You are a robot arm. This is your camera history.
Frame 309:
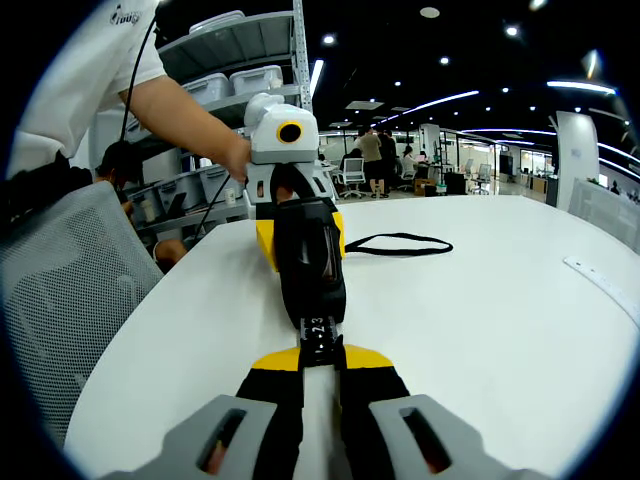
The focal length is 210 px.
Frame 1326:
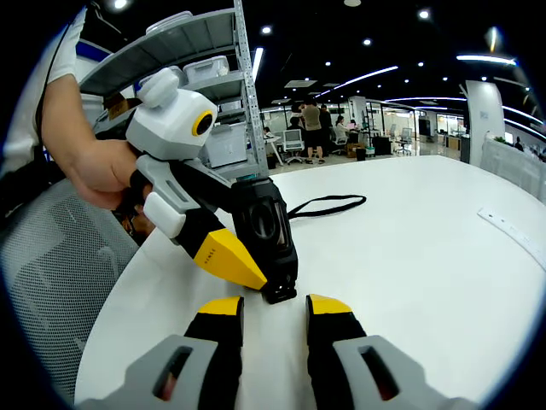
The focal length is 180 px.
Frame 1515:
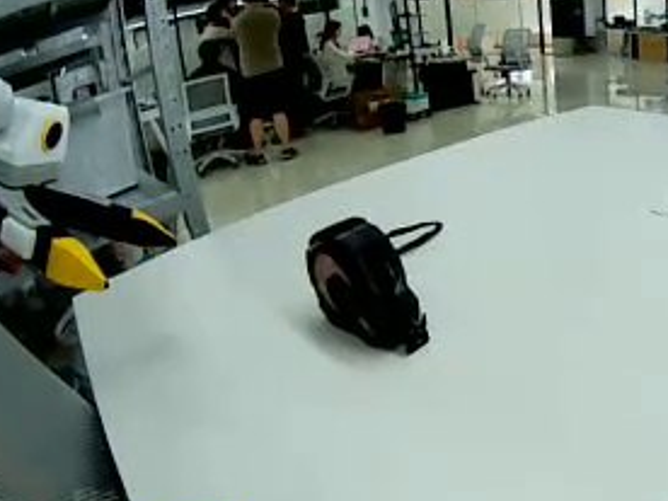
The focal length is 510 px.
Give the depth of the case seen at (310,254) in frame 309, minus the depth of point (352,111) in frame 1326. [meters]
-4.692 meters
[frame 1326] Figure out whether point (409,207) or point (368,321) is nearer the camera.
point (368,321)
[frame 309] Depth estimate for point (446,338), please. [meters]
~0.118 meters
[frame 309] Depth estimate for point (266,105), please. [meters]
~0.192 meters
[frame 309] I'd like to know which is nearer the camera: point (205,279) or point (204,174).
point (205,279)
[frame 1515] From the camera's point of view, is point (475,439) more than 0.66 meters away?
nope
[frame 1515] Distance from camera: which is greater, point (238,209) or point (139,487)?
point (238,209)
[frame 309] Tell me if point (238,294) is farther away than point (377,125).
nope
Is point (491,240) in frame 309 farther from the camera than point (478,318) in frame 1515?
nope
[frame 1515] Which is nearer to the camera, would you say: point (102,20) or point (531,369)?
point (531,369)
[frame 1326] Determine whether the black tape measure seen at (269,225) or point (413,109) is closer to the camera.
the black tape measure seen at (269,225)
